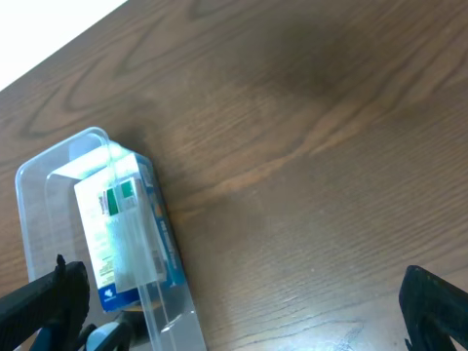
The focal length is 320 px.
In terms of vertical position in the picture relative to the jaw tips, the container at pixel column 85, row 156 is further up.
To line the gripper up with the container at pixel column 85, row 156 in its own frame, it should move 18.9 cm to the left and 6.4 cm down.
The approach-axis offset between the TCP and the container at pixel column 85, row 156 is 27.4 cm.
